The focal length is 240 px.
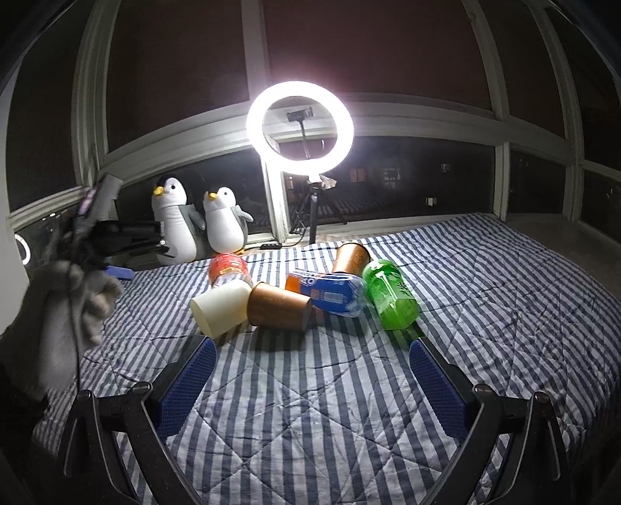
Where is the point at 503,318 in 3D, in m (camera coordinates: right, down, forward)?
(0.316, 0.081, 0.297)

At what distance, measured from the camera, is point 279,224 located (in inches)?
29.24

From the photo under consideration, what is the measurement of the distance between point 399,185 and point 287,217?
401mm

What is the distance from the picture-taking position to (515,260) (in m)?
0.404

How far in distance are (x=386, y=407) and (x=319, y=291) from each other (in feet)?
0.659

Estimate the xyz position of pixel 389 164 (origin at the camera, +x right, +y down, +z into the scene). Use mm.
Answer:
(260, -352, 721)

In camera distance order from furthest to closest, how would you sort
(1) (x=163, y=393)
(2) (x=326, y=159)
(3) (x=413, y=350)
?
(2) (x=326, y=159) → (3) (x=413, y=350) → (1) (x=163, y=393)

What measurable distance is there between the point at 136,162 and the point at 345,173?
72.5 centimetres

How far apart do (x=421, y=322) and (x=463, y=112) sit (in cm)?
74.9

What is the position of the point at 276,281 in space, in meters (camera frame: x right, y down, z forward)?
(-0.077, 0.025, 0.518)

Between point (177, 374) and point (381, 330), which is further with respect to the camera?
point (381, 330)

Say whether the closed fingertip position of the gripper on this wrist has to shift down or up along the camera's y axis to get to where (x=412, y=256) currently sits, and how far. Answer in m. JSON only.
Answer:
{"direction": "up", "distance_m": 0.067}

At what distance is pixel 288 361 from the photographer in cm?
30.9

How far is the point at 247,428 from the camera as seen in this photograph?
218mm

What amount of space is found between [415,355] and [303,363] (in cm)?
22.2

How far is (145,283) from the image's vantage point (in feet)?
1.902

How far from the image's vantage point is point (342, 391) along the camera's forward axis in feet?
0.842

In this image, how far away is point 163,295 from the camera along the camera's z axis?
0.519 m

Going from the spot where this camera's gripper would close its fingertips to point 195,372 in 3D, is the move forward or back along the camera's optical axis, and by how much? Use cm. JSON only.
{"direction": "back", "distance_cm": 4.0}

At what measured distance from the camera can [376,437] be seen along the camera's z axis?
19.6 centimetres

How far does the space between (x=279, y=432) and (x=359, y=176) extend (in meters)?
0.738

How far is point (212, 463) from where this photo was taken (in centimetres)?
17.4

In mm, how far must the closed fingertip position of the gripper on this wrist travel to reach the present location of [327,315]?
267

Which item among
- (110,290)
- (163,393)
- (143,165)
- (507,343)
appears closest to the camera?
(163,393)

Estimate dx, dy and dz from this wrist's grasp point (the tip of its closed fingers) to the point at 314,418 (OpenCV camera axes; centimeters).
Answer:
(0.2, 12.6, 9.7)

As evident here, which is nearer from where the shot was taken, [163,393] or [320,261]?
[163,393]

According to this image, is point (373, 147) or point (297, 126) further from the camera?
point (373, 147)
